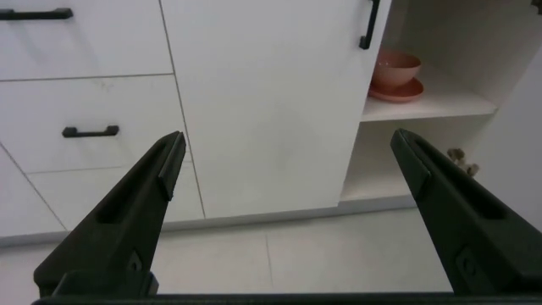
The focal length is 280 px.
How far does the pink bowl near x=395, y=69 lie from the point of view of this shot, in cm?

69 cm.

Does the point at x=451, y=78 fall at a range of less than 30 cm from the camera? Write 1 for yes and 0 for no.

0

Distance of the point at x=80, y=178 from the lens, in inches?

25 in.

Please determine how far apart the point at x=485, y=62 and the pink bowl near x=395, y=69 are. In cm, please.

25 cm.

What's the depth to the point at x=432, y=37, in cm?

88 cm.

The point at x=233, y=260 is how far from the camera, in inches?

31 in.

